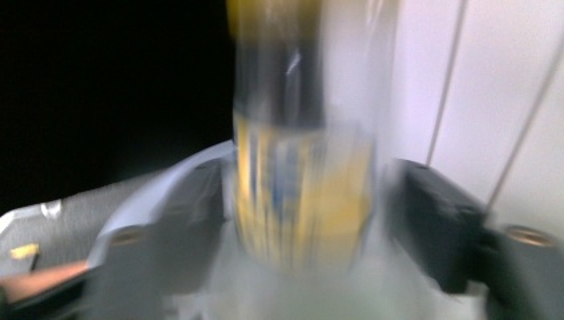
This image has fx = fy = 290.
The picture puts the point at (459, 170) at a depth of 127 millimetres.
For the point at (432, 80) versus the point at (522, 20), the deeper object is the point at (432, 80).
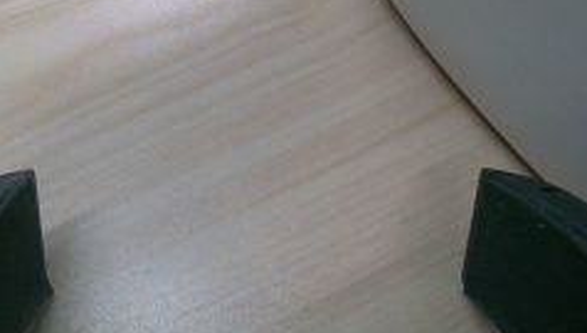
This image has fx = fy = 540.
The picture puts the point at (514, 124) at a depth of 125 millimetres.
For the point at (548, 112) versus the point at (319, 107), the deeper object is the point at (319, 107).
